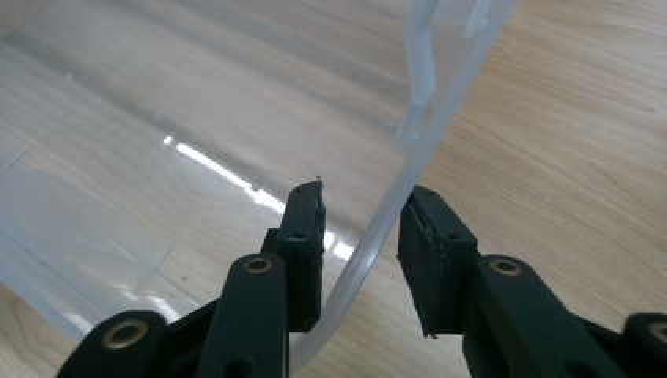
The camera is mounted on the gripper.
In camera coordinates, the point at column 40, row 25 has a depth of 251 millimeters.
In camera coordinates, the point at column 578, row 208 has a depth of 185 millimeters.
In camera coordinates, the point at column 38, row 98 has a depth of 224 millimeters.
